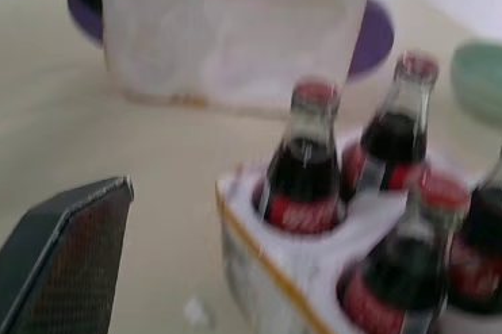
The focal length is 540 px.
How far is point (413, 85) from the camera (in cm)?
35.1
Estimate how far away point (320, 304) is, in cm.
30.7
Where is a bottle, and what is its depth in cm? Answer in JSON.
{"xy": [378, 161], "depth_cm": 37.6}
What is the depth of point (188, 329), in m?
0.387
